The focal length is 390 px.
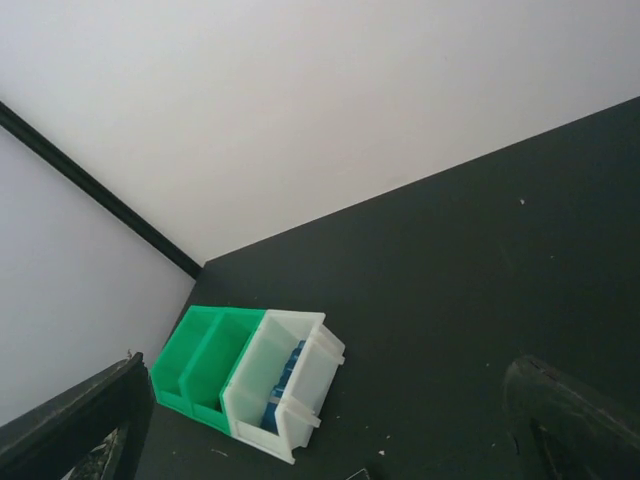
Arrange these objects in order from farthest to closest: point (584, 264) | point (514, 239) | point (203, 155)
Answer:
point (203, 155)
point (514, 239)
point (584, 264)

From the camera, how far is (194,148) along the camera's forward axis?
81.2 centimetres

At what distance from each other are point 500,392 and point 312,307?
1.125 feet

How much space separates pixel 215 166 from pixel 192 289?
1.182 ft

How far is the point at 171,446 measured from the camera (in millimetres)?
662

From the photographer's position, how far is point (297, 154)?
769mm

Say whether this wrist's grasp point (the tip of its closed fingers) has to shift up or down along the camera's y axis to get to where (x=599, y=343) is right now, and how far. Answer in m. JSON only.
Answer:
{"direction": "down", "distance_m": 0.067}

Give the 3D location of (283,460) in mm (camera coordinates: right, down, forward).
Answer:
(-40, 268, 475)

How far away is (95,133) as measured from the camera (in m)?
0.83

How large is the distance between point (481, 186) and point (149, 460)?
2.386 feet

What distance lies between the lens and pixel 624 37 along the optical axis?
516 millimetres

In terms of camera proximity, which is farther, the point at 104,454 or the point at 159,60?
the point at 159,60

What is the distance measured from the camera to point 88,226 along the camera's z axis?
91.5 centimetres

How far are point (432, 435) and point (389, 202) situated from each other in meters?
0.44

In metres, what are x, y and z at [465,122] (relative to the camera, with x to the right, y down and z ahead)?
(0.249, -0.198, 0.649)

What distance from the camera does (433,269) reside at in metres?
0.57

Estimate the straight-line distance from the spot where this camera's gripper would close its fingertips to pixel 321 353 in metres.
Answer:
0.45

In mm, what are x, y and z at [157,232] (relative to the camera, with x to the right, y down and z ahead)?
(-422, -23, 1040)

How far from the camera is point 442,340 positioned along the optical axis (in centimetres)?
48.6

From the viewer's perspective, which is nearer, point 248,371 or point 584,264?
point 584,264

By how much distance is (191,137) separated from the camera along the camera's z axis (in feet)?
2.60

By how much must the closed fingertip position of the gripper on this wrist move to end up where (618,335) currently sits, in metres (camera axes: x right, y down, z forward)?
(0.291, 0.058, 0.279)

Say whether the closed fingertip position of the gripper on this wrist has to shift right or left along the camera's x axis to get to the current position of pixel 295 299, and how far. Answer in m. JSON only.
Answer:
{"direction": "left", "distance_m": 0.041}

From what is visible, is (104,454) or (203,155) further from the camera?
(203,155)

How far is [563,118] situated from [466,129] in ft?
0.47

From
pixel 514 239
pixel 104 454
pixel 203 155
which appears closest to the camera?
pixel 104 454

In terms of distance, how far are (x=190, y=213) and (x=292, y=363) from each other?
52.7 centimetres
